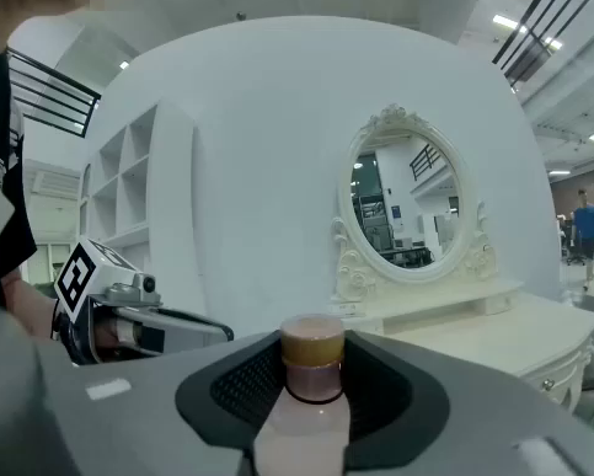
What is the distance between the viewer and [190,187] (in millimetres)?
879

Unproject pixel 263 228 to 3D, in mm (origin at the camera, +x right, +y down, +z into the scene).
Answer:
(-142, -42, 793)

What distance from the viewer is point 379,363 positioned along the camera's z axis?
2.55 inches

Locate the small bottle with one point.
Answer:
(303, 437)

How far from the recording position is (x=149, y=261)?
2.105ft

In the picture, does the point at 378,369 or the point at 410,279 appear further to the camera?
the point at 410,279

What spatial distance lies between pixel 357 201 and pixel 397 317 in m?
0.46

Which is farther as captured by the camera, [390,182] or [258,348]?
[390,182]

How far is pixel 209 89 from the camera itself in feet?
3.02

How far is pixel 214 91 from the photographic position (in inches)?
35.75

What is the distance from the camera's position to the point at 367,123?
64.7 cm

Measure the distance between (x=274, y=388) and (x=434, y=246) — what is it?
76.4cm

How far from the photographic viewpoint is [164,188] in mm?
726

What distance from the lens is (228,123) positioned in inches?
34.12

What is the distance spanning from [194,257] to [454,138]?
1269mm

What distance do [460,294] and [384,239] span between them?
34.6 centimetres

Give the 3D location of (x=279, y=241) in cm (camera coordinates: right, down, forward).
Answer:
(-7.2, 1.5, 77.1)

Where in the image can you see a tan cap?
[312,343]

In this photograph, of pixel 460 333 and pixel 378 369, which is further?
pixel 460 333
